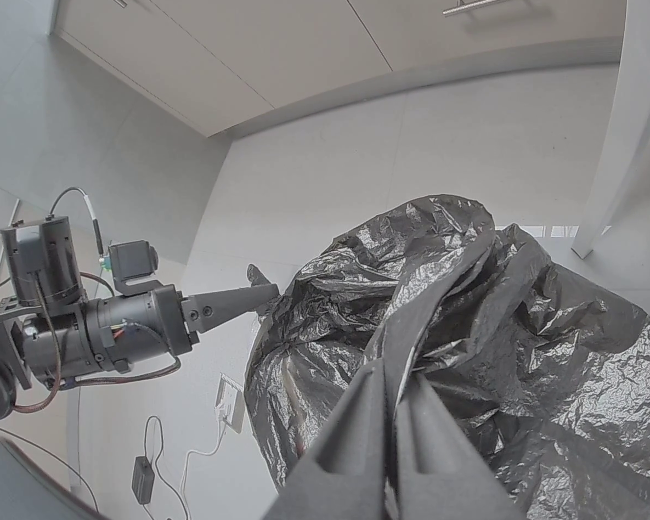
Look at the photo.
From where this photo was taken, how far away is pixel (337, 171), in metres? 0.672
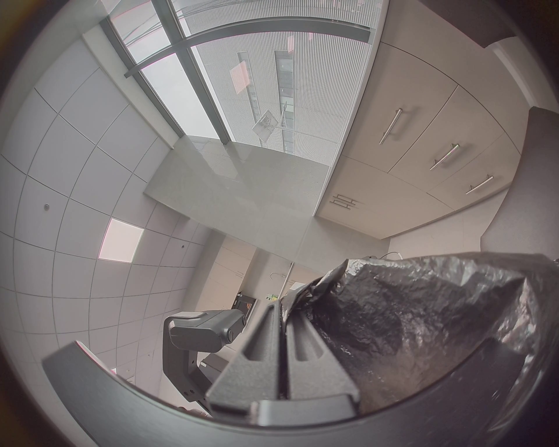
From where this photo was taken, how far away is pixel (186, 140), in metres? 1.608
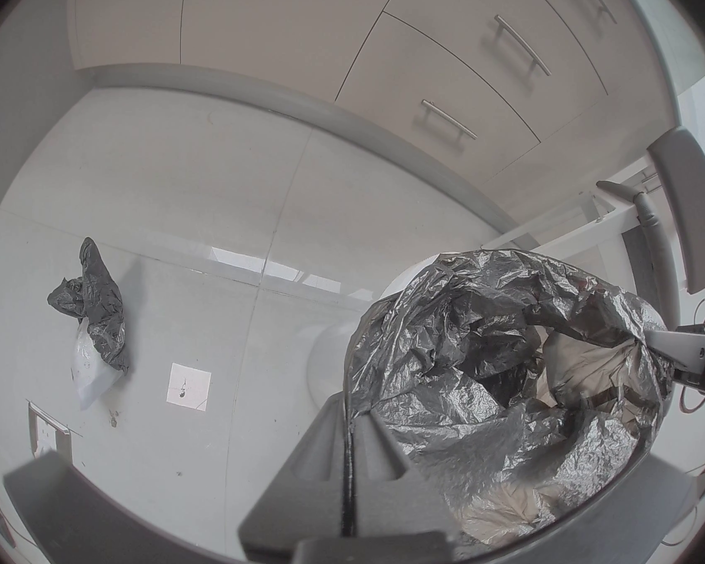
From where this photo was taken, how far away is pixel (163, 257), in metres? 0.274
